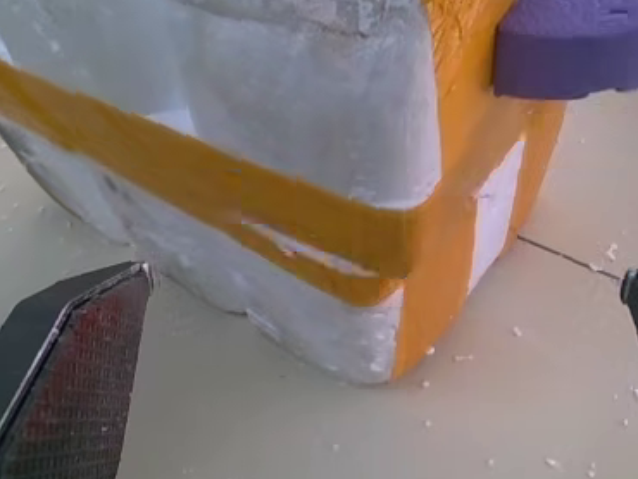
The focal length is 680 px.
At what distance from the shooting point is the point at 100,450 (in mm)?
78

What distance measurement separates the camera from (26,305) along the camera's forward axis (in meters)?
0.078

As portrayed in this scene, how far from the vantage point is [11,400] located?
0.062 m

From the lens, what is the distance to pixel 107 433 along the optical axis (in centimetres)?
8.1

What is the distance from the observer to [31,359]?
0.067m

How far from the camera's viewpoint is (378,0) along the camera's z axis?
109mm

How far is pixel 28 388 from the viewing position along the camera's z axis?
63 millimetres
